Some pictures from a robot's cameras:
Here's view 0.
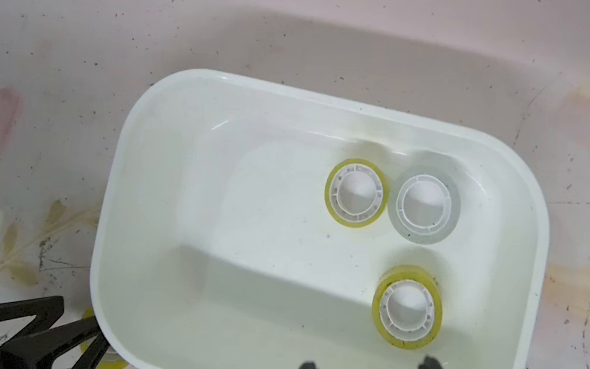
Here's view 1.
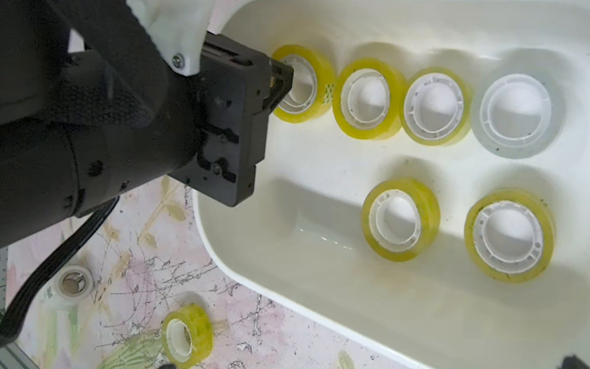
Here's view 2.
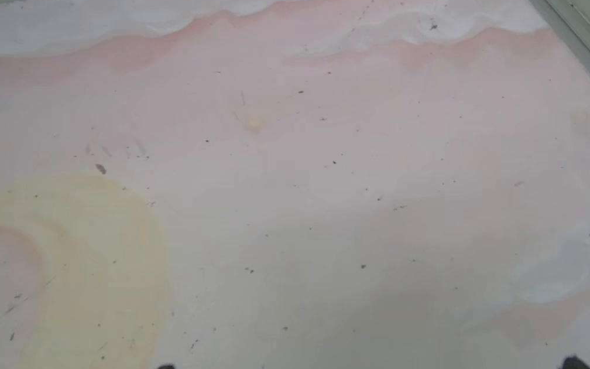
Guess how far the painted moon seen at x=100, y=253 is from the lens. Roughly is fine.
~22 cm
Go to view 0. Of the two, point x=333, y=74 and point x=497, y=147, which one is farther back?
point x=333, y=74
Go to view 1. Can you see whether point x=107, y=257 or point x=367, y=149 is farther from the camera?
point x=107, y=257
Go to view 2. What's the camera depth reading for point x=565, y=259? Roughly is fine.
~17 cm
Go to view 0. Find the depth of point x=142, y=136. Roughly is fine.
~26 cm
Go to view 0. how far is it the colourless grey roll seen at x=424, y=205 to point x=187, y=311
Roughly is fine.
~18 cm
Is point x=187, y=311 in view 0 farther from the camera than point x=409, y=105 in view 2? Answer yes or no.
yes
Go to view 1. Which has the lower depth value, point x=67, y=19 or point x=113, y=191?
point x=67, y=19
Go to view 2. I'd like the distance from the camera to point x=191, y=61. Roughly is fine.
~29 cm
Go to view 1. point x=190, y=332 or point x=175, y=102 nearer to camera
point x=175, y=102
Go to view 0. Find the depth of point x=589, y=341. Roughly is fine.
~23 cm
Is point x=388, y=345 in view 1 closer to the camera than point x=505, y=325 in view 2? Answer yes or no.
no
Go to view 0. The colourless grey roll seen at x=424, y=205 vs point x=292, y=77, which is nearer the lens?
the colourless grey roll seen at x=424, y=205
